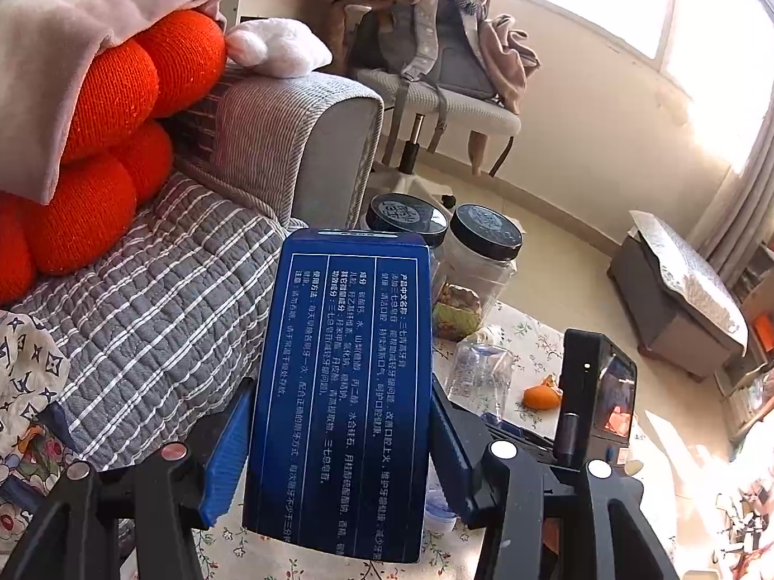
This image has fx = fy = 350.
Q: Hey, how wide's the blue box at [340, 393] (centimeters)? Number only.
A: 5.5
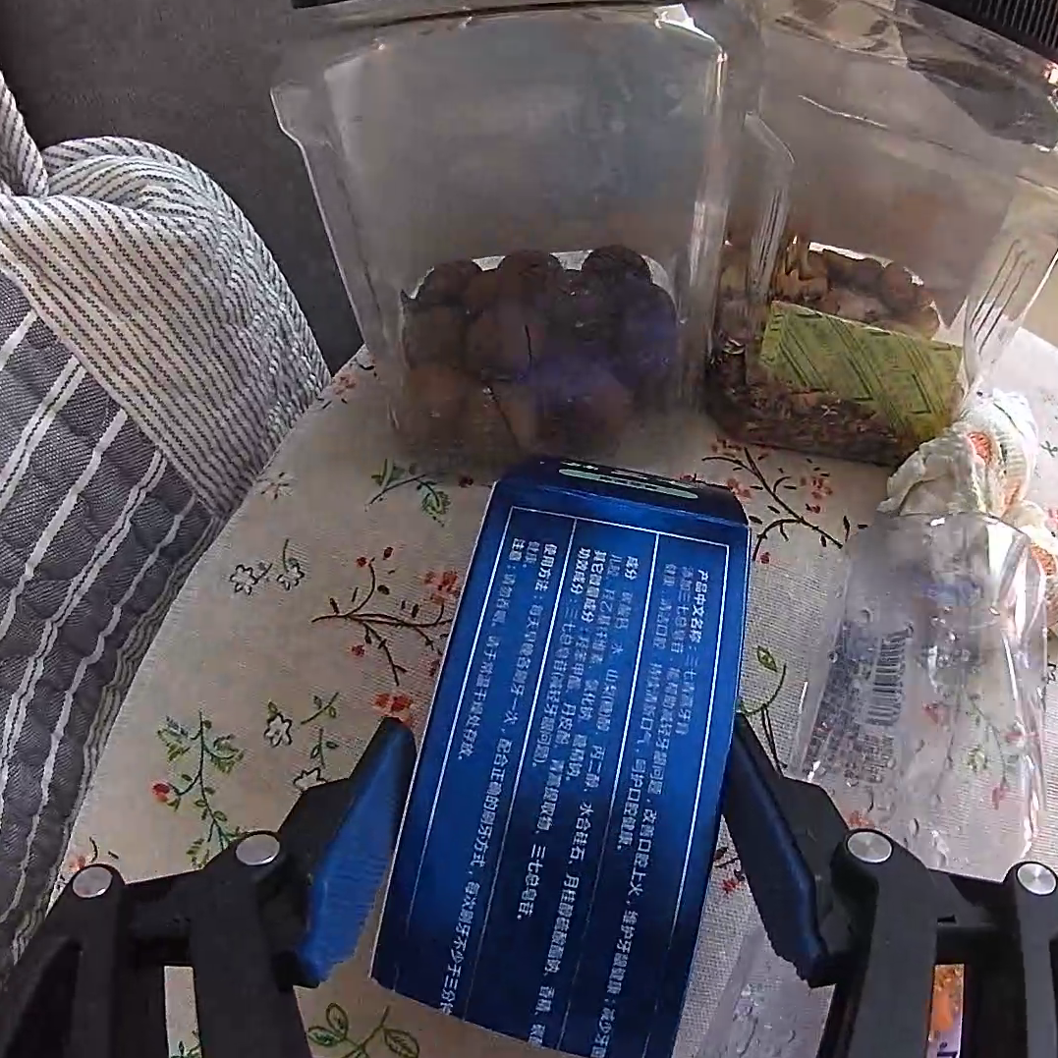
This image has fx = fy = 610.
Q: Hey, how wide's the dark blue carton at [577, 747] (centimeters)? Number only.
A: 5.3
